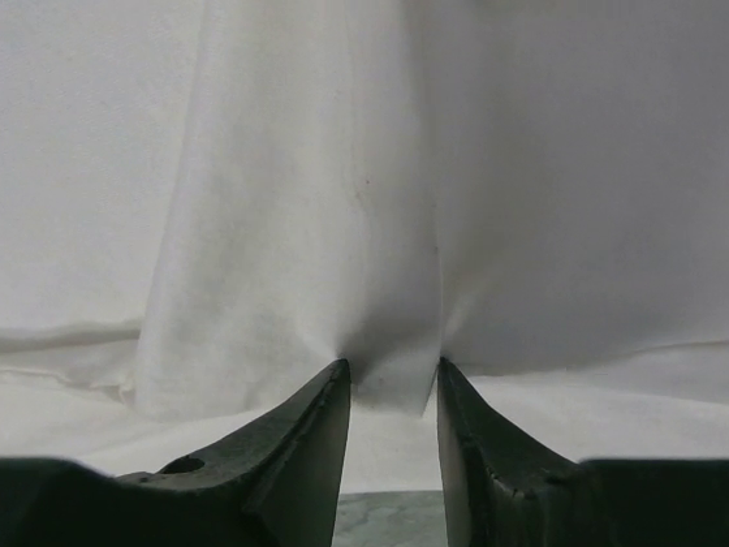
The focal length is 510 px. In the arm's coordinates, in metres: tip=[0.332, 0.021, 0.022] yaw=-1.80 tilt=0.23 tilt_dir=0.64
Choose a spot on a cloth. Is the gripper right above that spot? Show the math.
Cloth: at (557, 196)
Spot straight below the gripper: (396, 358)
Offset right in the image ≈ 0.037 m
Offset up in the image ≈ 0.057 m
Image right, in the arm's axes = (cos(yaw), sin(yaw)) = (cos(-1.80), sin(-1.80)) = (-0.227, -0.974)
Image up, in the arm's axes = (-sin(yaw), cos(yaw)) = (0.974, -0.227)
Move = offset right · image right + offset up · image up = 0.037 · (-0.227, -0.974) + 0.057 · (0.974, -0.227) = (0.047, -0.049) m
Goal = tip + move = (0.332, 0.021) + (0.047, -0.049) = (0.379, -0.028) m
Distance to move = √(0.047² + (-0.049)²) = 0.068 m
Lined up (within 0.02 m)? 0.068 ≥ 0.02, so no
